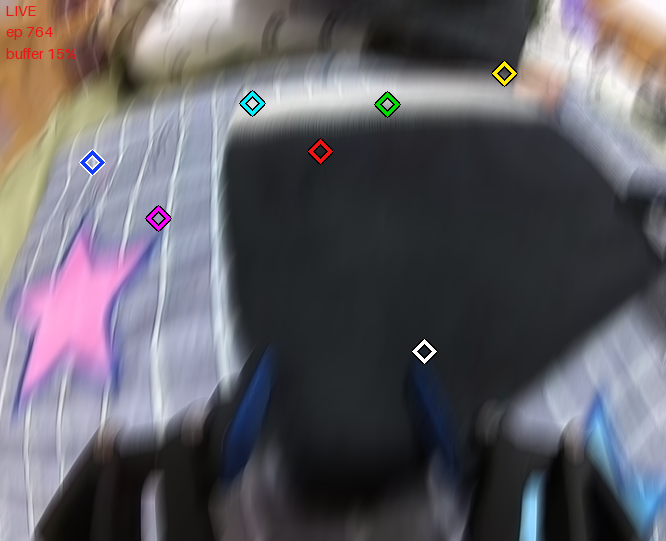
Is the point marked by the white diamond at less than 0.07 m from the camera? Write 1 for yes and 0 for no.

0

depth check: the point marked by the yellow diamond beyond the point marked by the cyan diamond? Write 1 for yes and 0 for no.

1

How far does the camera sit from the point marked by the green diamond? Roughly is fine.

~0.23 m

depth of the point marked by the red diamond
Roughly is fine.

~0.20 m

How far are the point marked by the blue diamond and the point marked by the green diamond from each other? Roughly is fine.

~0.35 m

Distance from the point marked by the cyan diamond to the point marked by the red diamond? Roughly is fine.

~0.09 m

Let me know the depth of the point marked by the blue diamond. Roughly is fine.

~0.30 m

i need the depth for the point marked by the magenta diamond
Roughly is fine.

~0.23 m

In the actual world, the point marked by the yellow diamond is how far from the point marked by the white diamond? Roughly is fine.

~0.47 m

